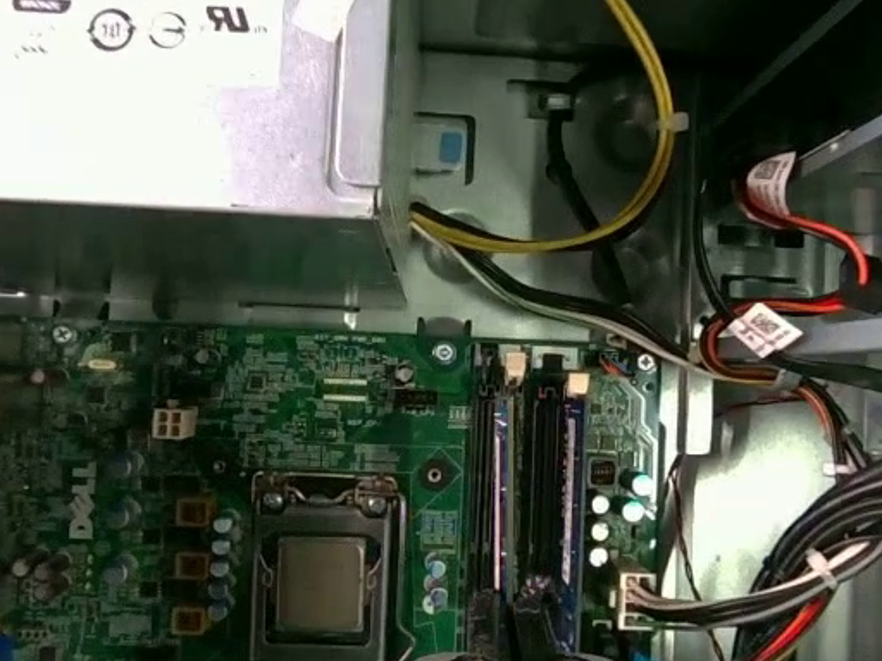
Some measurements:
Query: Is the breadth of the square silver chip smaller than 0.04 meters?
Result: yes
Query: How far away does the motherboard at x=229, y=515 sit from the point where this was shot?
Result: I'd estimate 0.236 meters.
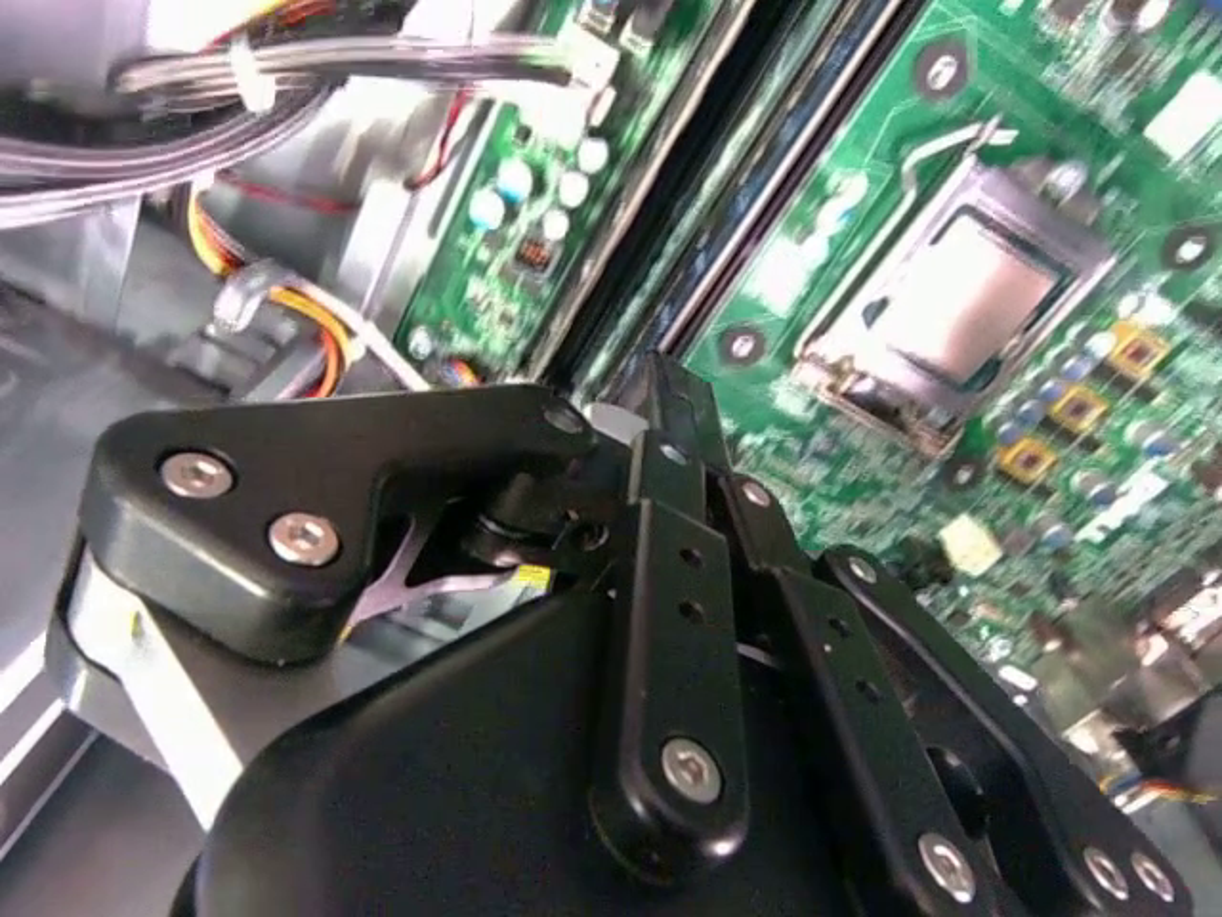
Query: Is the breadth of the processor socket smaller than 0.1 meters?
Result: yes
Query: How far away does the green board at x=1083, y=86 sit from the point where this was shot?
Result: I'd estimate 0.161 meters.
